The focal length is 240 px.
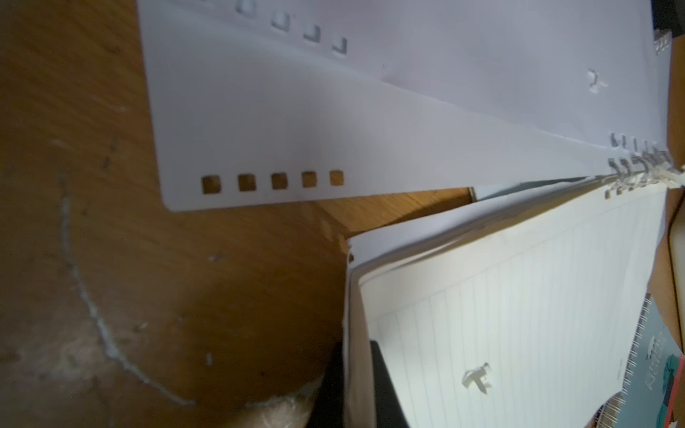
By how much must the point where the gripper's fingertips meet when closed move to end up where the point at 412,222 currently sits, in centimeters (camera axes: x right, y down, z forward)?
(2.5, -4.8, 0.2)

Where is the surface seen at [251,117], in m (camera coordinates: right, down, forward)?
(-0.028, -0.026, 0.069)

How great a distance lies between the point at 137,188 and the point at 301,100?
49 millimetres

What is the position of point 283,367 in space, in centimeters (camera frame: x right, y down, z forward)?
(-2.3, 4.9, 8.3)

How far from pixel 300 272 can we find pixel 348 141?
4.5 centimetres

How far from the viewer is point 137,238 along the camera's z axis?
2.44 inches

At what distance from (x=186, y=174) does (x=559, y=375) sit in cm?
24.3

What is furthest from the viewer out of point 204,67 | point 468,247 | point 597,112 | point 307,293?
point 597,112

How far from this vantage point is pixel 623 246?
192 millimetres

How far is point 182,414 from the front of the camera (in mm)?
70

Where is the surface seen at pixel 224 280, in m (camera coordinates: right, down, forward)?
(-0.038, 0.018, 0.072)

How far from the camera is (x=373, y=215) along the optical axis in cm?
9.0

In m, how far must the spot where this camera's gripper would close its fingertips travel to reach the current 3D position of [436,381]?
0.048

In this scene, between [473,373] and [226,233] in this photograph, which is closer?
[226,233]

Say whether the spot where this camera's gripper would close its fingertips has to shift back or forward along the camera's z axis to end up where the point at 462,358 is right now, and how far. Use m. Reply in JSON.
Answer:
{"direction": "forward", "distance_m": 0.020}

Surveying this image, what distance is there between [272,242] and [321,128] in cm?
3.8

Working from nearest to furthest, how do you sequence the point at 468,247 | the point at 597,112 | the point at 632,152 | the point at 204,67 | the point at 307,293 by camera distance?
the point at 204,67, the point at 307,293, the point at 468,247, the point at 597,112, the point at 632,152

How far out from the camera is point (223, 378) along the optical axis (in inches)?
2.93

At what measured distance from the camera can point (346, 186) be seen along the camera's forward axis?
0.274 ft

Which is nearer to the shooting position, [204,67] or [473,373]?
[204,67]

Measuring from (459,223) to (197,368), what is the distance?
0.354 feet

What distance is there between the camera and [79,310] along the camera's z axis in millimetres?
58

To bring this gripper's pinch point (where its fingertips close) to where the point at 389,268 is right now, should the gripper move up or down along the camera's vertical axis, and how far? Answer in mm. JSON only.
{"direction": "up", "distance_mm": 31}

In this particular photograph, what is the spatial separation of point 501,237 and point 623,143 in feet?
0.466

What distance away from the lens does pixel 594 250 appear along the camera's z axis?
0.550 feet

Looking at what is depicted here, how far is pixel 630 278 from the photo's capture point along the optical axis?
0.210 meters

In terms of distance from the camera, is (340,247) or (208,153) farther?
(340,247)
